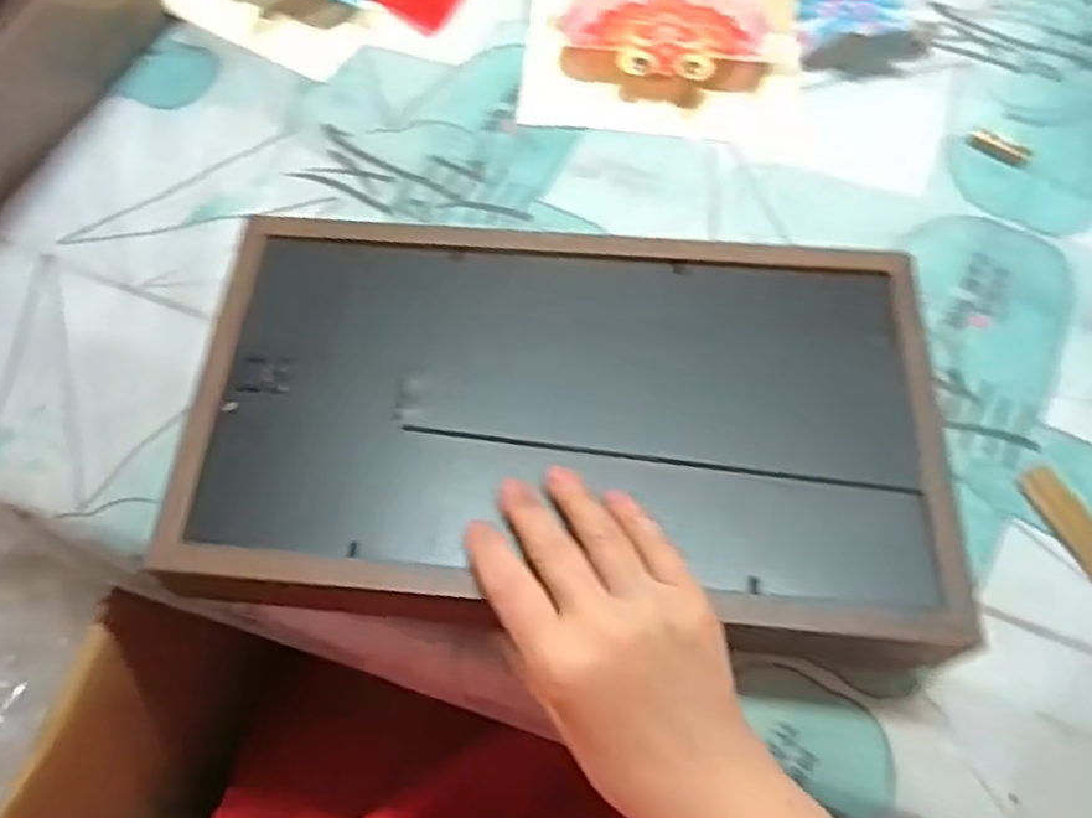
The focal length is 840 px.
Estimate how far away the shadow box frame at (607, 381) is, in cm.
41.3
